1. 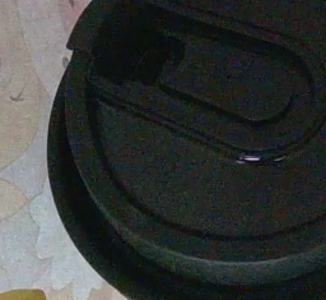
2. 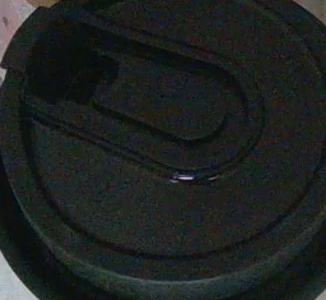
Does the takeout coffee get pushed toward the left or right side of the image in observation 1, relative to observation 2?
right
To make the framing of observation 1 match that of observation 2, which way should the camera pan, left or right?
right
